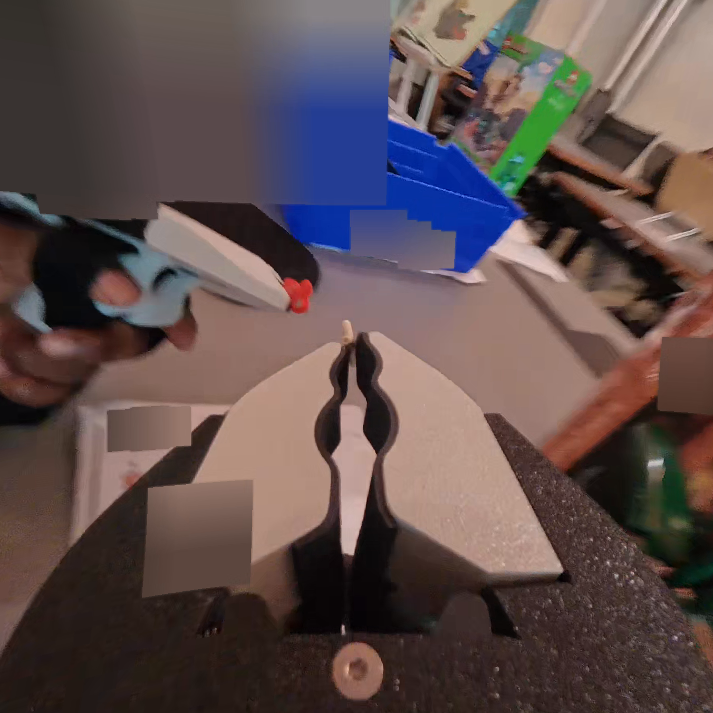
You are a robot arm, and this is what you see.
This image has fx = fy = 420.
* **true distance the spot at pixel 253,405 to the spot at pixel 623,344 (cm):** 70
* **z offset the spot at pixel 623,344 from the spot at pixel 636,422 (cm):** 35
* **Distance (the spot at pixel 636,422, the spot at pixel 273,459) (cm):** 30
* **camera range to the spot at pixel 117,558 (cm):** 6
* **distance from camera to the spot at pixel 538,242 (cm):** 248
